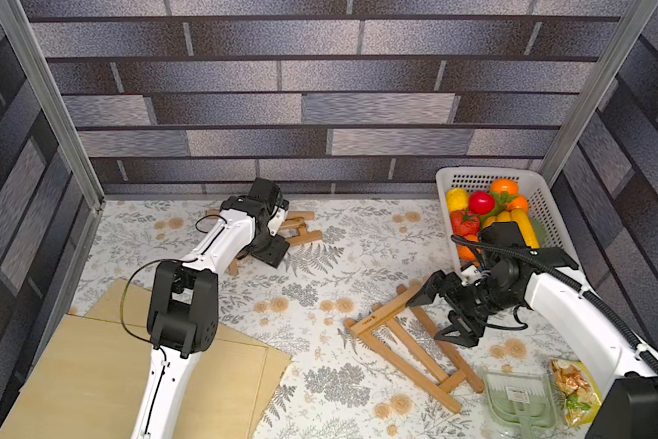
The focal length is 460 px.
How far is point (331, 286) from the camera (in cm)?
106.1
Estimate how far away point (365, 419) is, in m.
0.868
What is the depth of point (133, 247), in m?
1.127
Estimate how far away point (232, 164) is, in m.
1.201
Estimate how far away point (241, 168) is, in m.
1.216
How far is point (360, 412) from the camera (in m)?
0.878
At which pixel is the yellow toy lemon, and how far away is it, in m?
(457, 200), 1.140 m
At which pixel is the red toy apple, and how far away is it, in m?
(481, 203), 1.090 m
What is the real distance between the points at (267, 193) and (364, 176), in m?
0.401
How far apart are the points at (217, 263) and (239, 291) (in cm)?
35.2
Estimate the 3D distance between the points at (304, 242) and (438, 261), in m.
0.326
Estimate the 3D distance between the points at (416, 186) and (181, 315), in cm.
81.9
